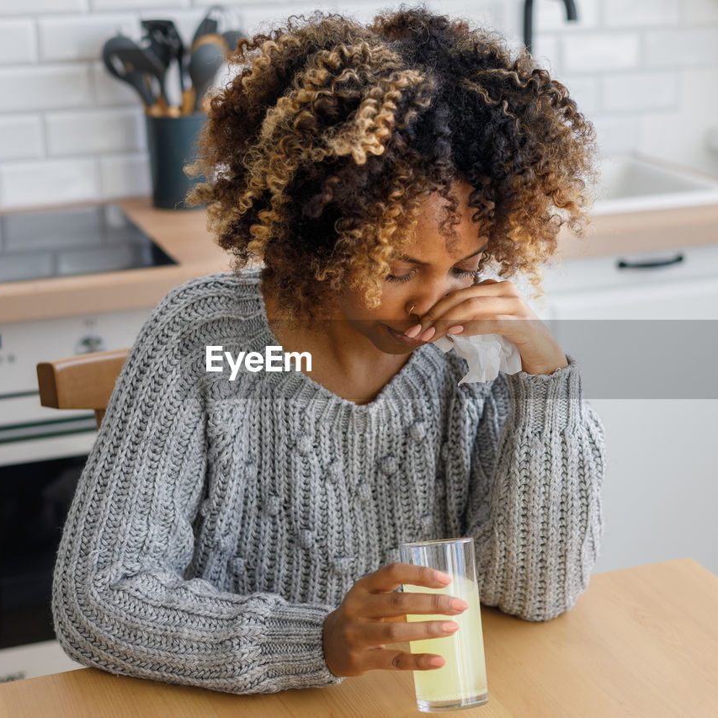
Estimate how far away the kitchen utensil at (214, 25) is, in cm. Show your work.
Opposite edges: (193, 35), (244, 34)
Actual size ≈ 10.5 cm
Size in pixels = √((244 - 193)² + (35 - 34)²) = 51 px
Focal length ≈ 1140 px
Distance from the camera = focal length × actual size / size in pixels = 1140 × 10.5 / 51 = 234.7 cm
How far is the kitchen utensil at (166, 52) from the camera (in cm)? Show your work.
Opposite edges: (147, 19), (184, 91)
Actual size ≈ 15.7 cm
Size in pixels = √((184 - 147)² + (91 - 19)²) = 81 px
Distance from the camera = focal length × actual size / size in pixels = 1140 × 15.7 / 81 = 221.0 cm
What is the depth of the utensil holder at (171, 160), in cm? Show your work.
Opposite edges: (177, 116), (180, 209)
Actual size ≈ 18.2 cm
Size in pixels = √((180 - 177)² + (209 - 116)²) = 93 px
Distance from the camera = focal length × actual size / size in pixels = 1140 × 18.2 / 93 = 223.1 cm
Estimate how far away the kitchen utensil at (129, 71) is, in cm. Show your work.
Opposite edges: (105, 42), (160, 94)
Actual size ≈ 14.7 cm
Size in pixels = √((160 - 105)² + (94 - 42)²) = 76 px
Distance from the camera = focal length × actual size / size in pixels = 1140 × 14.7 / 76 = 220.5 cm
